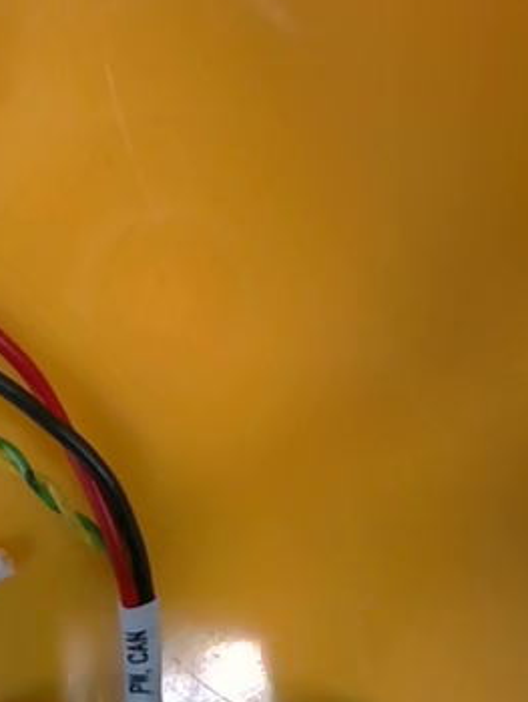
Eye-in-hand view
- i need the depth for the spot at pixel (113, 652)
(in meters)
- 0.092 m
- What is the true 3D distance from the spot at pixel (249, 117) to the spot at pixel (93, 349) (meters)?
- 0.028 m
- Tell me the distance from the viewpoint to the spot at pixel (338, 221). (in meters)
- 0.080 m
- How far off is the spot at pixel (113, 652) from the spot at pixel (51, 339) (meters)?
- 0.039 m
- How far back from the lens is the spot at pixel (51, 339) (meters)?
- 0.080 m
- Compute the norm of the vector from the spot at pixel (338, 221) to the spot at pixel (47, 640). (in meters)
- 0.058 m
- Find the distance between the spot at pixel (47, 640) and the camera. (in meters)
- 0.091 m
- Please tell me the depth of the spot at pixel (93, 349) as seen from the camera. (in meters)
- 0.081 m
